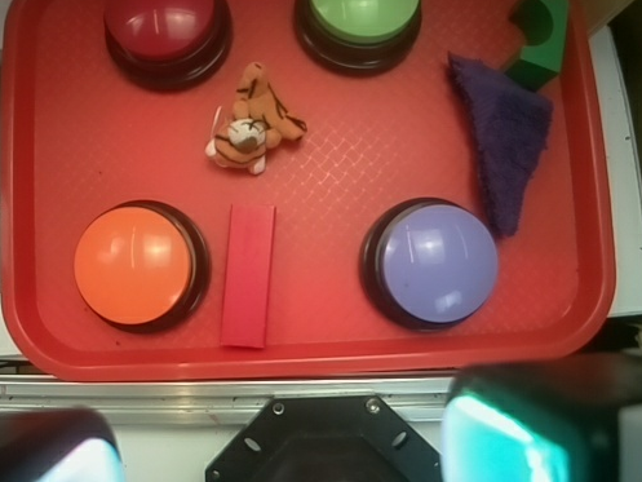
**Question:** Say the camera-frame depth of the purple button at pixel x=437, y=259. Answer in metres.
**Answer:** About 0.257m from the camera.

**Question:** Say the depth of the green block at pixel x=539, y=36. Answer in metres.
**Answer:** About 0.281m from the camera.

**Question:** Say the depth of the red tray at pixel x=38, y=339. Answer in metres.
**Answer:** About 0.280m from the camera.

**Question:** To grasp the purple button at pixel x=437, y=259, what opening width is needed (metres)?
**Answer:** Around 0.082m, I'd say.

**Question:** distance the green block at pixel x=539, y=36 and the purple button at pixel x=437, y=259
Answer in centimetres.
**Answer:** roughly 18.1cm

